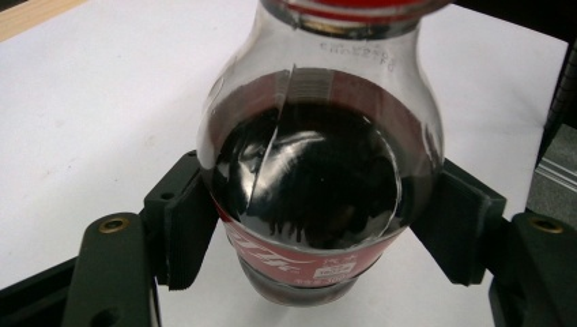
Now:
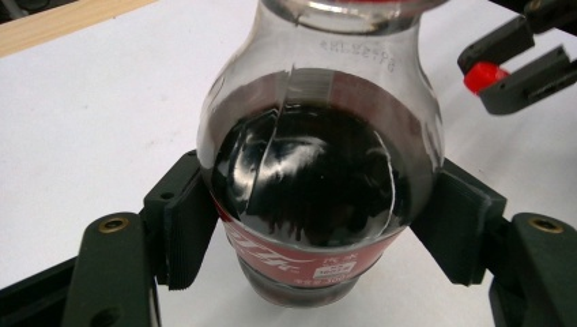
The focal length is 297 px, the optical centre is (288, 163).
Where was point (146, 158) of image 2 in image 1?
[42, 190]
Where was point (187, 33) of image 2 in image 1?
[82, 51]
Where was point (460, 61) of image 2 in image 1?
hidden
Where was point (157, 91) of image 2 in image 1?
[51, 118]
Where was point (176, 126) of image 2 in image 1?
[74, 151]
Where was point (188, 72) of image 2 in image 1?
[85, 93]
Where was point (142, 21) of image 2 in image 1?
[30, 44]
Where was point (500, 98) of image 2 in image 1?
hidden
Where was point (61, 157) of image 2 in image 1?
out of view
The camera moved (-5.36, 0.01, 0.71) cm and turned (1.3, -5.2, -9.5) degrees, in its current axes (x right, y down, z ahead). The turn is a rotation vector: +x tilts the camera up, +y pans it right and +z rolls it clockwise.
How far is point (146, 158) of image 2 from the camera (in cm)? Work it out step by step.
Match in image 1: (42, 190)
Lens distortion: small
Corrected for the turn = (42, 190) rotated by (-1.3, 5.2, 9.5) degrees = (83, 159)
Disparity in x = 83 - 146 = -63 px
Pixels from centre = 83 - 288 = -205 px
Depth = (focal length · move right - pixels from centre · move ahead) / disparity = (297 · (-5.36) - (-205) · 0.71) / (-63) = (-1591.92 - (-145.55)) / (-63) = -1446.37 / (-63) = 23.0 cm
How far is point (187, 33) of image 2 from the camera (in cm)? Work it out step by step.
Match in image 1: (82, 51)
Lens distortion: small
Corrected for the turn = (82, 51) rotated by (-1.3, 5.2, 9.5) degrees = (140, 36)
Disparity in x = 140 - 187 = -47 px
Pixels from centre = 140 - 288 = -148 px
Depth = (focal length · move right - pixels from centre · move ahead) / disparity = (297 · (-5.36) - (-148) · 0.71) / (-47) = (-1591.92 - (-105.08)) / (-47) = -1486.84 / (-47) = 31.6 cm
